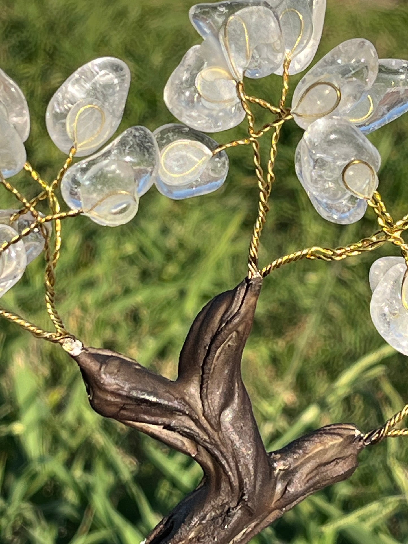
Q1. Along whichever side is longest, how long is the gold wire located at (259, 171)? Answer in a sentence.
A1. The span of the gold wire located at (259, 171) along its longest direction is 3.6 centimeters.

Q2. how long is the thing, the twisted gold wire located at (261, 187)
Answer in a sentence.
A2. Physically, the twisted gold wire located at (261, 187) is about 3.1 centimeters in length.

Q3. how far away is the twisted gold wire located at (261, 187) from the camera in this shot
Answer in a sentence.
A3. The twisted gold wire located at (261, 187) has a depth from the camera of 20.7 centimeters.

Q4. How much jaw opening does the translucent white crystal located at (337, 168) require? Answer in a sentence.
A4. The width across the translucent white crystal located at (337, 168) works out to 1.4 centimeters.

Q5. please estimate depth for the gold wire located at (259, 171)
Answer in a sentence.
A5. Along the camera's viewing axis, the gold wire located at (259, 171) is 20.6 centimeters out.

